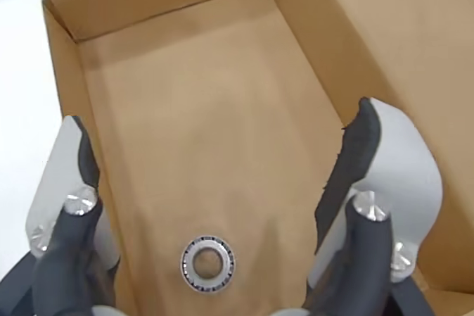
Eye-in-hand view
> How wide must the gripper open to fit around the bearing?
1.5 in
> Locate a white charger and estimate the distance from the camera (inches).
I can't answer that: there isn't a white charger in the photo.
